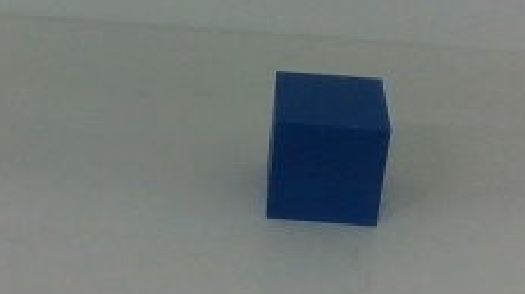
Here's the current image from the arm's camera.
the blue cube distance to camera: 44.1cm.
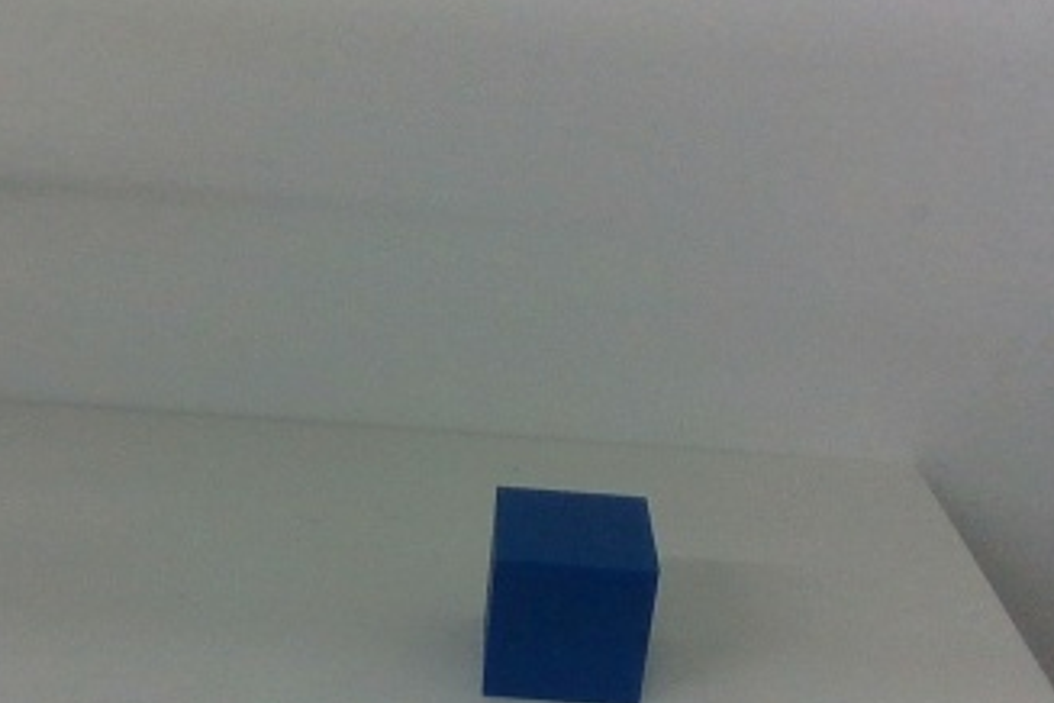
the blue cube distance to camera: 44.1cm.
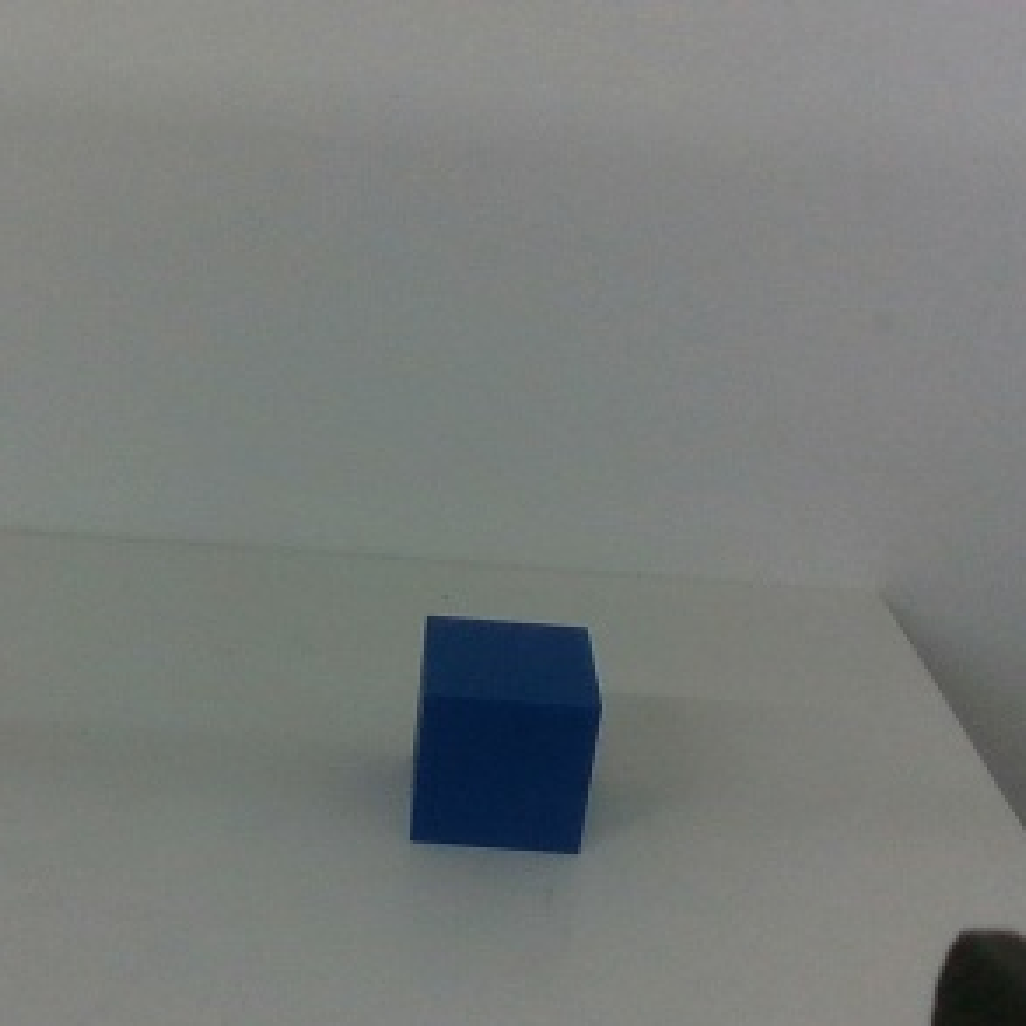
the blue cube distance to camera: 44.1cm.
